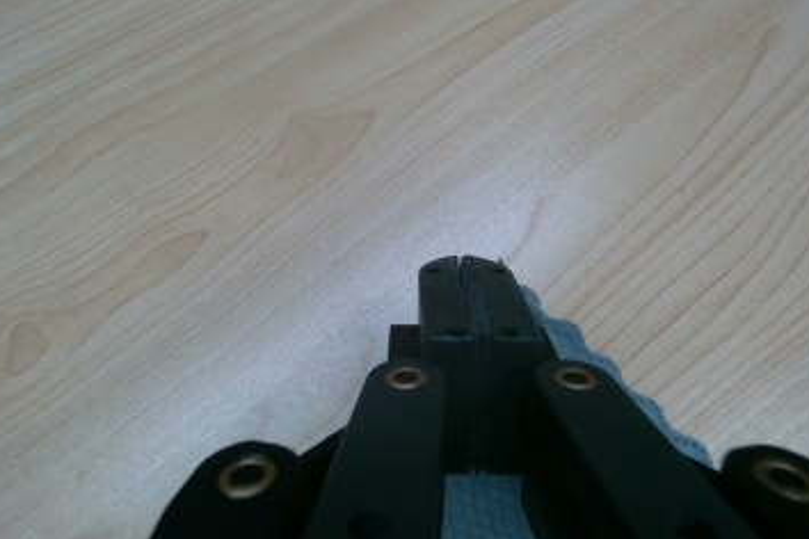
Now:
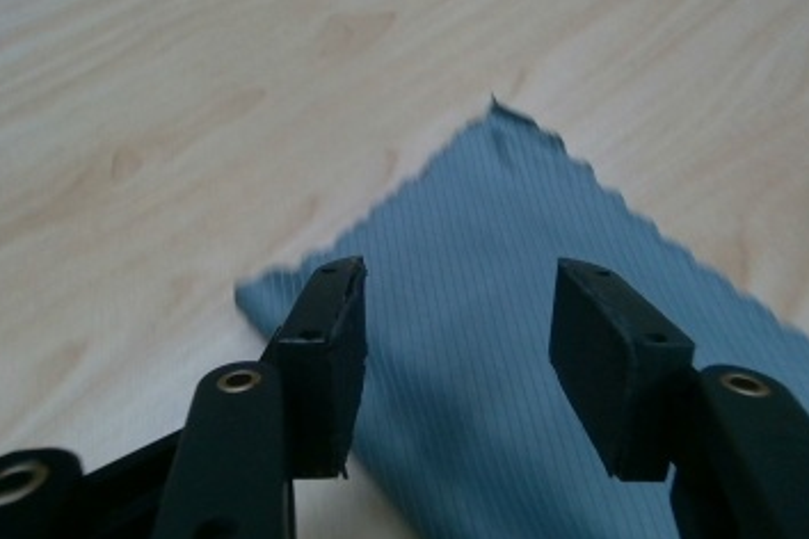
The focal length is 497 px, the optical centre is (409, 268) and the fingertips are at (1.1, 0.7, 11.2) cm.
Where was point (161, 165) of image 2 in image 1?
[70, 348]
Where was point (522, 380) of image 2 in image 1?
out of view
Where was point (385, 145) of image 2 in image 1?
[359, 318]
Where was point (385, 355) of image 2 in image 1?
out of view
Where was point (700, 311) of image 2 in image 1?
out of view
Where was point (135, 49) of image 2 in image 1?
[46, 166]
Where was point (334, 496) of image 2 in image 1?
out of view
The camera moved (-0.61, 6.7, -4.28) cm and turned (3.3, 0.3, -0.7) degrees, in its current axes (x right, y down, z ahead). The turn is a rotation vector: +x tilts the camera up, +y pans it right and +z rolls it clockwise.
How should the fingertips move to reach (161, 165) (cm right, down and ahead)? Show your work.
Match in image 1: (70, 348)
Lens distortion: small
Without the rotation = (70, 348) rotated by (-3.3, -0.3, 0.7) degrees = (61, 374)
Shift in y = 374 - 165 = 209 px
Pixels from centre = 374 - 268 = 106 px
Depth = (focal length * move down - pixels from centre * move ahead) / shift = (497 * 6.7 - 106 * (-4.28)) / 209 = (3329.9 - (-453.68)) / 209 = 3783.58 / 209 = 18.1 cm
Right of the camera = (x - centre x) * depth / focal length = (161 - 409) * 18.1 / 497 = -9.0 cm
Down from the camera = (y - centre y) * depth / focal length = (165 - 268) * 18.1 / 497 = -3.8 cm
From the fingertips = (right, down, depth) - fingertips = (-9.0, -3.8, 18.1) - (1.1, 0.7, 11.2) = (-10.1, -4.5, 6.9) cm
Between the fingers? no
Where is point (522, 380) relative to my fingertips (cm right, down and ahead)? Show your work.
Match in image 1: out of view, so can't triangulate
Depth by eye ≈ 13.8 cm
Right of the camera = (x - centre x) * depth / focal length = (522 - 409) * 13.8 / 497 = 3.1 cm
Down from the camera = (y - centre y) * depth / focal length = (380 - 268) * 13.8 / 497 = 3.1 cm
From the fingertips = (right, down, depth) - fingertips = (3.1, 3.1, 13.8) - (1.1, 0.7, 11.2) = (2.0, 2.4, 2.6) cm
Between the fingers? no
